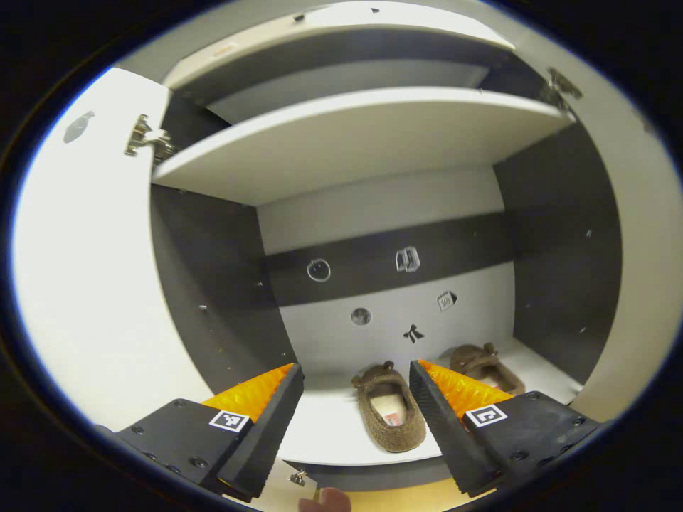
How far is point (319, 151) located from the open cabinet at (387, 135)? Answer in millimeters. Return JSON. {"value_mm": 84}
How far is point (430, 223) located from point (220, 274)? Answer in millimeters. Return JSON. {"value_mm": 359}
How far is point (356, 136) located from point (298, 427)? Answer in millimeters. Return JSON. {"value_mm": 483}
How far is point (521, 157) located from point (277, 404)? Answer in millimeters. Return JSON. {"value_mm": 476}
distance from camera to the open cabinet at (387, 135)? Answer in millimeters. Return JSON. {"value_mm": 226}
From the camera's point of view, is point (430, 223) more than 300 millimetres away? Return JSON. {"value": true}
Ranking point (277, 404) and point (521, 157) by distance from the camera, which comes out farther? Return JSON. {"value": "point (521, 157)"}
